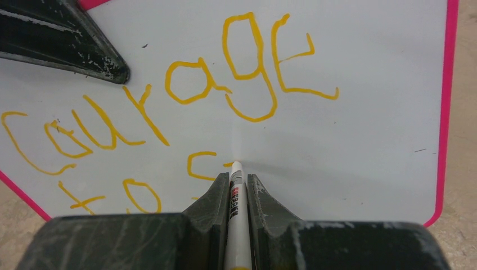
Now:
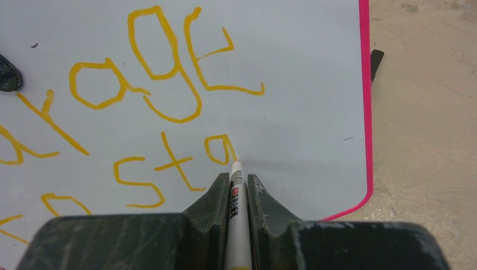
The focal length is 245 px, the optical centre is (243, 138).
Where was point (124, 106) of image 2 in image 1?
[207, 103]
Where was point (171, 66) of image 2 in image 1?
[254, 67]
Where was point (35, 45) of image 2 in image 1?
[145, 46]
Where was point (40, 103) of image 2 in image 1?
[138, 96]
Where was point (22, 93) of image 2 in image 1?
[127, 86]
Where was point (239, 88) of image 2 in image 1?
[314, 91]
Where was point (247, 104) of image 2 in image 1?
[319, 107]
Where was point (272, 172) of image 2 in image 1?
[335, 178]
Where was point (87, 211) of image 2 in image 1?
[157, 199]
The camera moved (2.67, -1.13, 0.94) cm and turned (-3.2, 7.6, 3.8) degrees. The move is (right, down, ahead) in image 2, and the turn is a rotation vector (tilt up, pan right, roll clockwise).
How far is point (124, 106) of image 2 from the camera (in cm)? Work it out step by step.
Match in image 1: (207, 103)
Lens distortion: small
With the camera's turn undone = (207, 103) rotated by (3.2, -7.6, -3.8) degrees = (170, 91)
Shift in x = 170 - 124 = 46 px
Pixels from centre = 170 - 243 = -73 px
Depth = (focal length × move right - pixels from centre × move ahead) / shift = (245 × 2.67 - (-73) × 0.94) / 46 = (654.15 - (-68.62)) / 46 = 722.77 / 46 = 15.7 cm
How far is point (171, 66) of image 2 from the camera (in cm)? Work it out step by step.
Match in image 1: (254, 67)
Lens distortion: small
With the camera's turn undone = (254, 67) rotated by (3.2, -7.6, -3.8) degrees = (216, 52)
Shift in x = 216 - 171 = 45 px
Pixels from centre = 216 - 243 = -27 px
Depth = (focal length × move right - pixels from centre × move ahead) / shift = (245 × 2.67 - (-27) × 0.94) / 45 = (654.15 - (-25.38)) / 45 = 679.53 / 45 = 15.1 cm
